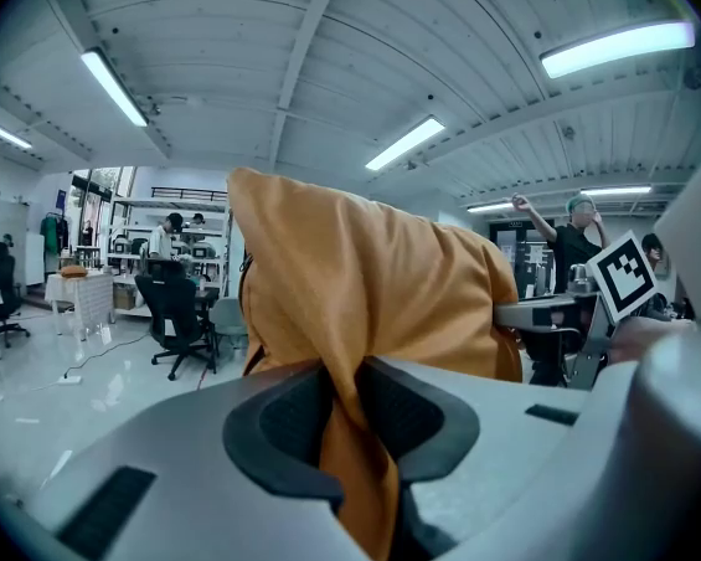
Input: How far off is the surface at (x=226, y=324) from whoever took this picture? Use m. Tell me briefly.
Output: It's about 1.51 meters away.
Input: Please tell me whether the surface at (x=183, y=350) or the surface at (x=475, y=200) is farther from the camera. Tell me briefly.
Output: It's the surface at (x=475, y=200).
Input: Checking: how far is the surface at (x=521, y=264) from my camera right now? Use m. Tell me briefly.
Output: The camera is 4.14 meters from the surface at (x=521, y=264).
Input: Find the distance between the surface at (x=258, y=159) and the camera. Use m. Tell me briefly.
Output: The camera is 2.71 meters from the surface at (x=258, y=159).
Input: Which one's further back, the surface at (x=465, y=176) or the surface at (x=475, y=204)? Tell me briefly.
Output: The more distant is the surface at (x=475, y=204).
